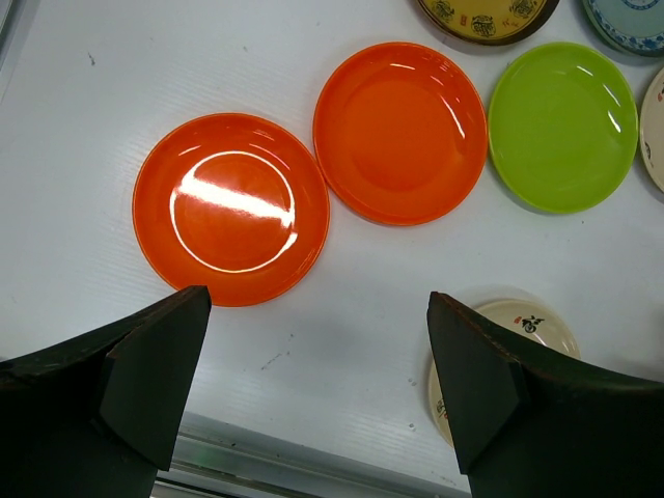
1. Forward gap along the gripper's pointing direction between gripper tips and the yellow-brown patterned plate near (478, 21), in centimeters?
Close to 30.2 cm.
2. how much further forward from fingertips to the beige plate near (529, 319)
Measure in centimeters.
Around 11.3 cm to go.
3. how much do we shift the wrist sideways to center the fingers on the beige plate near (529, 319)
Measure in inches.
About 7.5 in to the right.
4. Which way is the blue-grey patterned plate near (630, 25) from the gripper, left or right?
Easy: right.
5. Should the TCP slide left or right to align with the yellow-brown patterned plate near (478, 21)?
Right, judging by the image.
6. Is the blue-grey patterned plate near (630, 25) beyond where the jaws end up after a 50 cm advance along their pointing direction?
no
